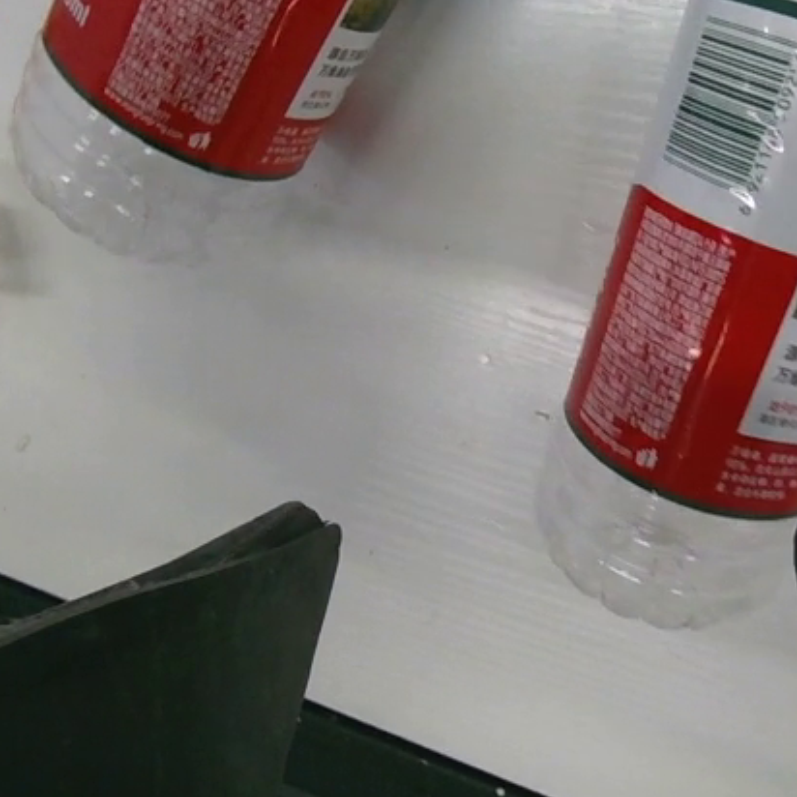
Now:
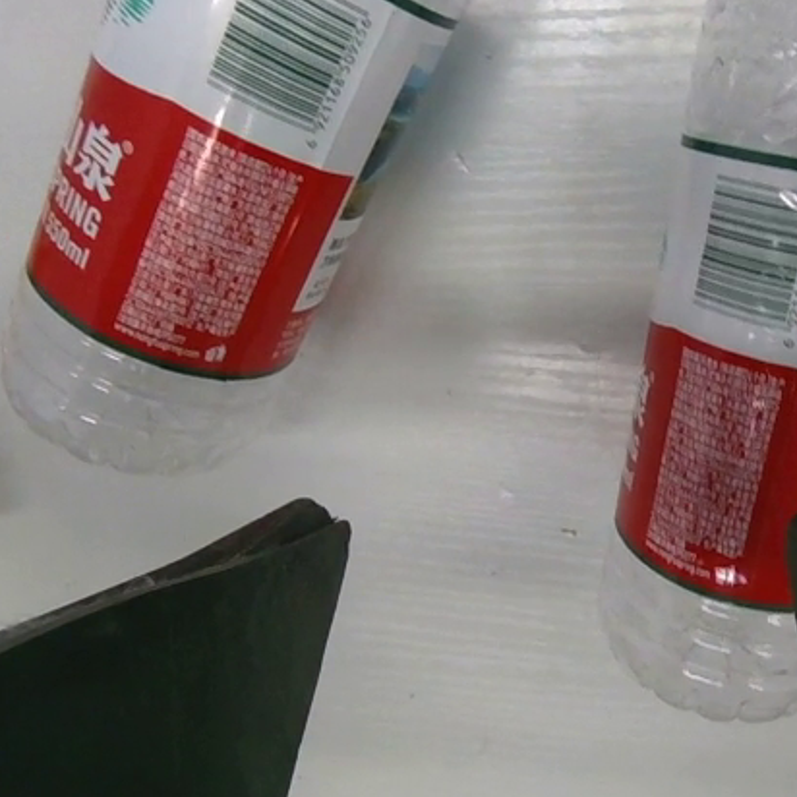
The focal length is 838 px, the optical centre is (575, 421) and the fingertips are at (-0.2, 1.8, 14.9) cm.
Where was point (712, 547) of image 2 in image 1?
[637, 425]
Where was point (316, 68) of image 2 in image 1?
out of view
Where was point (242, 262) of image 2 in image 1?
[231, 46]
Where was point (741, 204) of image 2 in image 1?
[727, 50]
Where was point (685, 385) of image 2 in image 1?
[640, 247]
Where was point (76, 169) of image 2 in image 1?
out of view
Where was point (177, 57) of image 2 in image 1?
out of view
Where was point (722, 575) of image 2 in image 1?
[643, 457]
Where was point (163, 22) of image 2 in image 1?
out of view
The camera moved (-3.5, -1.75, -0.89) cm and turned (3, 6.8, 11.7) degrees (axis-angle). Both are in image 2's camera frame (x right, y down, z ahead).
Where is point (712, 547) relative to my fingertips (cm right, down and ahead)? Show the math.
In image 1: (637, 425)
Lens distortion: small
Without the rotation = (637, 425) rotated by (-3, -6.8, -11.7) degrees = (542, 466)
Shift in x = 542 - 712 = -170 px
Pixels from centre = 542 - 575 = -33 px
Depth = (focal length · move right - pixels from centre · move ahead) / shift = (838 · (-3.5) - (-33) · (-0.89)) / (-170) = (-2933 - 29.37) / (-170) = -2962.37 / (-170) = 17.4 cm
Right of the camera = (x - centre x) · depth / focal length = (712 - 575) · 17.4 / 838 = 2.8 cm
Down from the camera = (y - centre y) · depth / focal length = (547 - 421) · 17.4 / 838 = 2.6 cm
Offset = (right, down, depth) - fingertips = (2.8, 2.6, 17.4) - (-0.2, 1.8, 14.9) = (3.0, 0.8, 2.5) cm
Between the fingers? no
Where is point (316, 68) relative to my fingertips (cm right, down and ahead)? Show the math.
In image 1: out of view, so can't triangulate
Depth ≈ 15.6 cm
Right of the camera = (x - centre x) · depth / focal length = (316 - 575) · 15.6 / 838 = -4.8 cm
Down from the camera = (y - centre y) · depth / focal length = (68 - 421) · 15.6 / 838 = -6.6 cm
Offset = (right, down, depth) - fingertips = (-4.8, -6.6, 15.6) - (-0.2, 1.8, 14.9) = (-4.6, -8.4, 0.7) cm
Between the fingers? no
